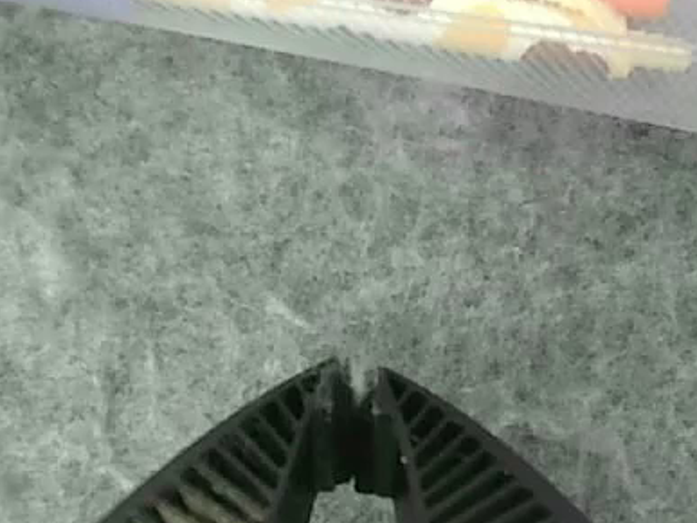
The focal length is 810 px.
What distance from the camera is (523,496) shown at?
0.328 feet

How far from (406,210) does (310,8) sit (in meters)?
0.040

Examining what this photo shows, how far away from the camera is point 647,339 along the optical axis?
13.7 cm

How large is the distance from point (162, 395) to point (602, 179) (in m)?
0.084

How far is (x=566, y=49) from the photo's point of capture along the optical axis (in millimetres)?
142

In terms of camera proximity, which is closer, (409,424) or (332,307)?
(409,424)

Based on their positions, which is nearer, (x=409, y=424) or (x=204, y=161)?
(x=409, y=424)

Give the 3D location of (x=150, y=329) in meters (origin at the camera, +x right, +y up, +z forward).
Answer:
(-0.033, -0.011, 0.139)

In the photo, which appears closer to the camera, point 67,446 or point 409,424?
point 409,424

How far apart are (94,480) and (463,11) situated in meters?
0.101

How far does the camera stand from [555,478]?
134 mm

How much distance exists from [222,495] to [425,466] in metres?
0.028

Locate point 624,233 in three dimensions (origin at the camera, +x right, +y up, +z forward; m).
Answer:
(0.049, 0.005, 0.140)

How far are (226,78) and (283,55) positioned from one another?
1.1 cm

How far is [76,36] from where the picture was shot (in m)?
0.147

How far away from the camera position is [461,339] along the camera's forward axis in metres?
0.138

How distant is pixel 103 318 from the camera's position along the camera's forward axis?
0.140 meters

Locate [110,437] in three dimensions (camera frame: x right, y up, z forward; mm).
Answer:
(-38, -29, 137)

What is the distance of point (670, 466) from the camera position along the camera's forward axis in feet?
0.440

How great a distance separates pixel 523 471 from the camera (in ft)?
0.336
